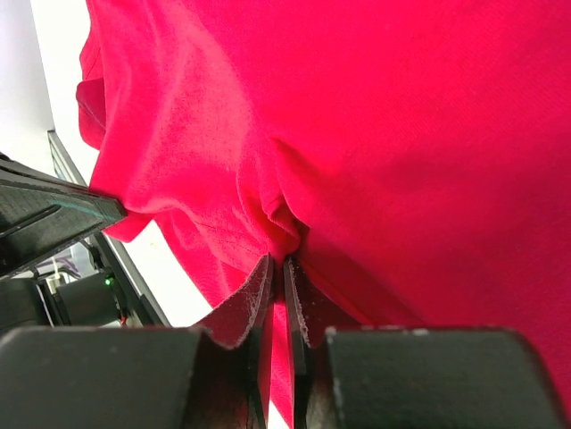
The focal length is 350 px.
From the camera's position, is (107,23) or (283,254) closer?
(283,254)

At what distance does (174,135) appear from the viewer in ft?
0.579

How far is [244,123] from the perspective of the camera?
0.457ft

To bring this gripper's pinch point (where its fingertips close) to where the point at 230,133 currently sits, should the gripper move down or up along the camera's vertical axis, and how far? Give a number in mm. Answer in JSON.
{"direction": "up", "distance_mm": 56}

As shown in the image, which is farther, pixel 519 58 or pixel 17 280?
pixel 17 280

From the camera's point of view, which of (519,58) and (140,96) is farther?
(140,96)

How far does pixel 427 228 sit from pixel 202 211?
0.109 m

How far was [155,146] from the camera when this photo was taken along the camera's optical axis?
0.616 ft

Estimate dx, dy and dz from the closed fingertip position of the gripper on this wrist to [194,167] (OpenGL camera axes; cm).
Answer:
(-4.2, 4.4, -2.5)

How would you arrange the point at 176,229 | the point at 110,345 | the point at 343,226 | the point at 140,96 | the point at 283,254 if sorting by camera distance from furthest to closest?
the point at 176,229
the point at 140,96
the point at 283,254
the point at 343,226
the point at 110,345

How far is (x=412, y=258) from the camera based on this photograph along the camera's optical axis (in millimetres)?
104

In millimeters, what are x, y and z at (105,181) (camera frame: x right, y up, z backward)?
(-111, 21, -216)

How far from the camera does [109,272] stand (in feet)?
1.376

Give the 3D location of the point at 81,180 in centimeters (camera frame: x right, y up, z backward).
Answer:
(-27.4, 4.8, -46.9)

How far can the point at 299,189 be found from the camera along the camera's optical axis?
0.120m

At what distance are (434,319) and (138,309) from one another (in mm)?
360

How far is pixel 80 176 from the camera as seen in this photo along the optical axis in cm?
47.2

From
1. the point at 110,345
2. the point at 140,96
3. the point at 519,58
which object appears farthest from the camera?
the point at 140,96

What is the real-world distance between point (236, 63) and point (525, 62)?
9.4 centimetres

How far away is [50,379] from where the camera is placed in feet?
0.102

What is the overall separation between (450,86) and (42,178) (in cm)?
22.9

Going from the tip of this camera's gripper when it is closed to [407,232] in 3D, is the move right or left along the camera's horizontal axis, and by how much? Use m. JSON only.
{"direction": "right", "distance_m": 0.038}

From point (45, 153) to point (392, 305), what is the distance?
2.156 feet

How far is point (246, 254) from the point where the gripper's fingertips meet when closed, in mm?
22

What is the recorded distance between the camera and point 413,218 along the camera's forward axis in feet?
0.329

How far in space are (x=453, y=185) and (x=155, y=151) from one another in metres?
0.153

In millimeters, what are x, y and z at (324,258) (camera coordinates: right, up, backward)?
(15, -16, -130)
